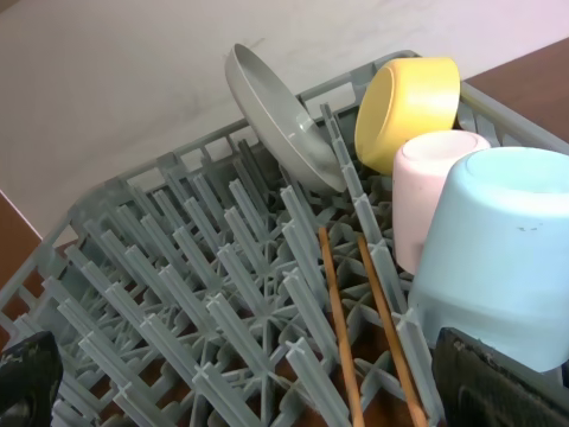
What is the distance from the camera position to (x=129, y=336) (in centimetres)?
37.2

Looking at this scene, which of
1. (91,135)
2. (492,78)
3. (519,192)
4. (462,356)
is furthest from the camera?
(91,135)

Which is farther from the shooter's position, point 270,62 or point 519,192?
point 270,62

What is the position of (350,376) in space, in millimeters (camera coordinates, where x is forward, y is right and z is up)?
(244, 41, -102)

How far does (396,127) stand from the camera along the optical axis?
0.330 metres

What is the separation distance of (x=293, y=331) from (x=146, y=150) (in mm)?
440

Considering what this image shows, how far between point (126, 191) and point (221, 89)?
0.210 meters

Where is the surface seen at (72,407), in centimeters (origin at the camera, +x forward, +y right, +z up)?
(31.0, -18.0, -16.5)

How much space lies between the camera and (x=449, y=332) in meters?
0.092

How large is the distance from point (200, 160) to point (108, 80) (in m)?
0.193

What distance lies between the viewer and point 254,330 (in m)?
0.319

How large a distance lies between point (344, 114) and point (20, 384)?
47.8cm

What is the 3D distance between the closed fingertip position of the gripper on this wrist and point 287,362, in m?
0.208

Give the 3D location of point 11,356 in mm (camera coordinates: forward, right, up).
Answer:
(74, -56, -30)

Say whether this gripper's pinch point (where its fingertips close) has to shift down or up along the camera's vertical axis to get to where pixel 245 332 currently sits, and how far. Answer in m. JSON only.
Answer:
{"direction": "down", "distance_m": 0.049}

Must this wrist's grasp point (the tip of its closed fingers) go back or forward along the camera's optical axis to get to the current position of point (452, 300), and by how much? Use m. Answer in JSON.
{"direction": "forward", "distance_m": 0.088}

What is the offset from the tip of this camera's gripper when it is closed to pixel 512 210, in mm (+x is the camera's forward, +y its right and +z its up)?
(63, 98, 35)

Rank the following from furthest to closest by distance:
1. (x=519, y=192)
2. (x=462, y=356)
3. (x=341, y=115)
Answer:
1. (x=341, y=115)
2. (x=519, y=192)
3. (x=462, y=356)

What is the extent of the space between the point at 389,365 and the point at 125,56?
1.736ft

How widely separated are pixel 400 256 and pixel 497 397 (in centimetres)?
22.3

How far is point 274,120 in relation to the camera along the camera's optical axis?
0.315 meters

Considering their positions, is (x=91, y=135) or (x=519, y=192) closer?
(x=519, y=192)

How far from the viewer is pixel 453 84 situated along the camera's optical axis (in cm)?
32.0

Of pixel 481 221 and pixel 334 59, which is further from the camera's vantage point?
pixel 334 59

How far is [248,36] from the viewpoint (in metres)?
0.535

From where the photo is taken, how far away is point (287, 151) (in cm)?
32.1

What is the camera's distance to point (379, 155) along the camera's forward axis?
352 mm
